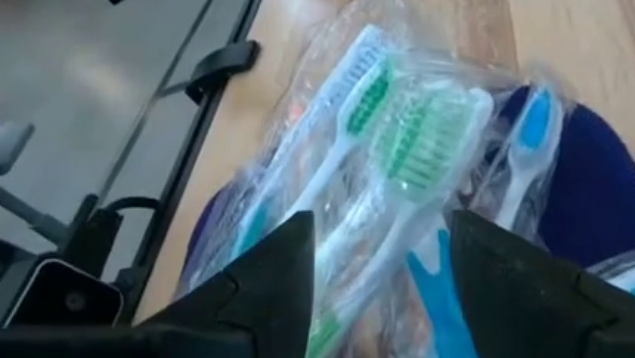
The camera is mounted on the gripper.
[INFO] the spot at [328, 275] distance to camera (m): 0.141
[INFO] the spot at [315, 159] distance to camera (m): 0.158
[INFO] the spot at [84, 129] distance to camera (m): 2.486
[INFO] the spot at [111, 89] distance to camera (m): 2.621
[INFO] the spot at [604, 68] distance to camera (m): 0.174
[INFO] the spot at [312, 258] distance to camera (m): 0.094
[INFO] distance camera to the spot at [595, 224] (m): 0.141
